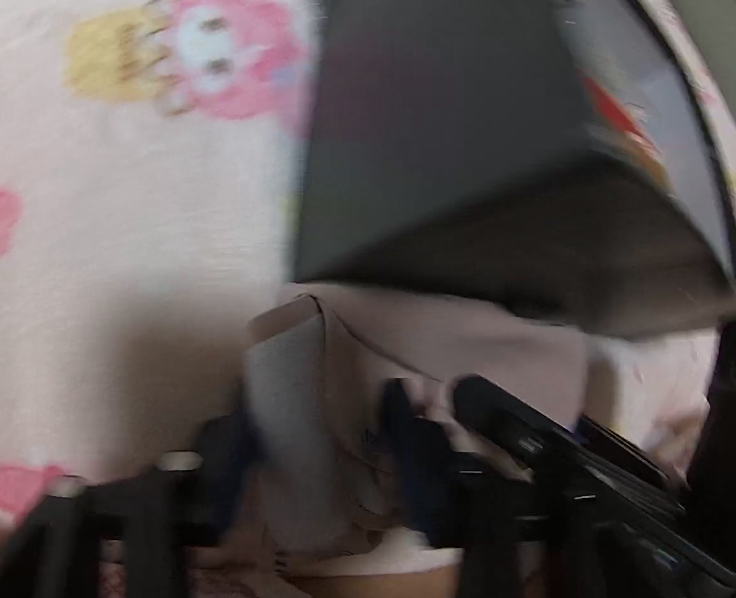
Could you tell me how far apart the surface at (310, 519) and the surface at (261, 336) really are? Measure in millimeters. 57 millimeters
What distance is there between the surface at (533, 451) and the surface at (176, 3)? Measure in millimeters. 201 millimeters
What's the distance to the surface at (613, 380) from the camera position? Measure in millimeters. 231 millimeters
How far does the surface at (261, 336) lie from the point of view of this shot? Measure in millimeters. 110 millimeters
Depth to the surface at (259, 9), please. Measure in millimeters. 131 millimeters
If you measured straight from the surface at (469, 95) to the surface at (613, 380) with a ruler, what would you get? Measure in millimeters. 244 millimeters
